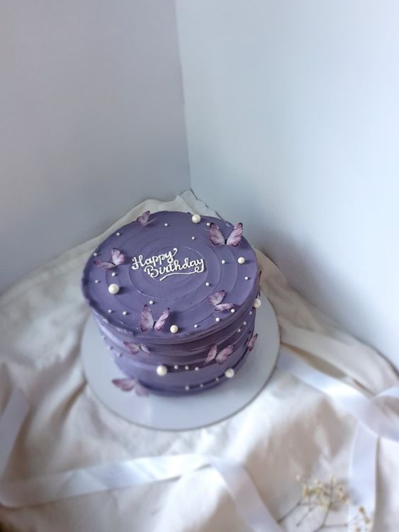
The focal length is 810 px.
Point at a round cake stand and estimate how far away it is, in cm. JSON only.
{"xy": [190, 403], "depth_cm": 93.0}
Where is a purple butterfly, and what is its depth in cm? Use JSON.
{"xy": [130, 386], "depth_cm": 93.0}
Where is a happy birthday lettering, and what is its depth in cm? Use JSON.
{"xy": [167, 265], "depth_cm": 90.0}
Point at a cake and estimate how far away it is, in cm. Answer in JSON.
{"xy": [173, 300], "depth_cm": 87.0}
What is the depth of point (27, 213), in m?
0.99
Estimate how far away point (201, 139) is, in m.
1.05
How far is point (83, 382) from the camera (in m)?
0.95
